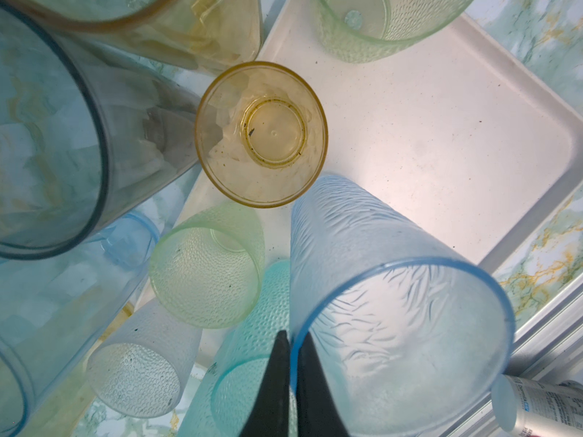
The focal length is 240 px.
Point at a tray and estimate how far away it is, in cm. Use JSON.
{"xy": [455, 137], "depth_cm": 20.4}
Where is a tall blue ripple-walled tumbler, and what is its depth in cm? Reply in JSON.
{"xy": [18, 317], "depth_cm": 11.7}
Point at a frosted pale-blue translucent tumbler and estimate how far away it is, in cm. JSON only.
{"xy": [404, 313], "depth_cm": 12.4}
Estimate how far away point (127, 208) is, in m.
0.105
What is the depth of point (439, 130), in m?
0.203
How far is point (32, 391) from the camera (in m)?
0.115
